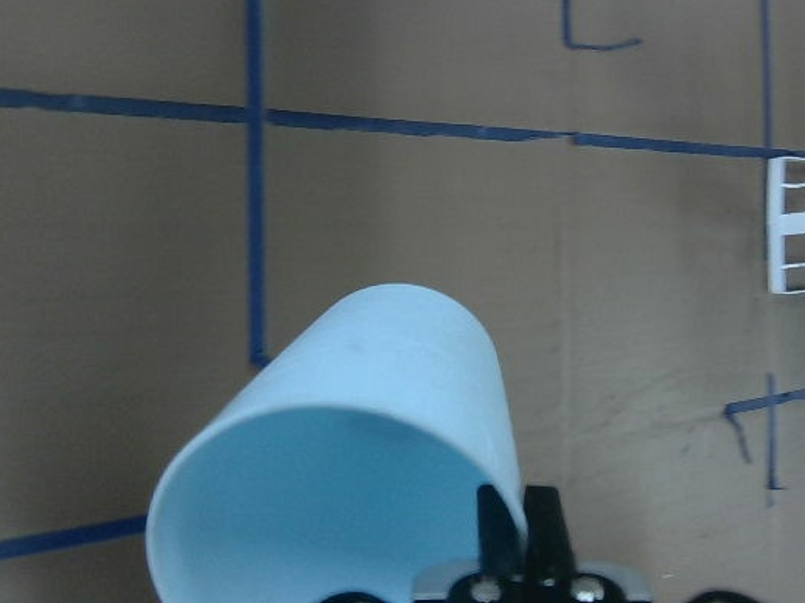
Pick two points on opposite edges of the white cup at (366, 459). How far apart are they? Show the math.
True span ~ 9.6 cm
Opposite edges: (160, 597), (499, 371)
Span in the image = sqrt((499 - 160)**2 + (597 - 371)**2) = 407 px
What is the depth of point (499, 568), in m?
0.122
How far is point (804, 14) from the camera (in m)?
0.729
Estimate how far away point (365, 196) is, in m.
0.489
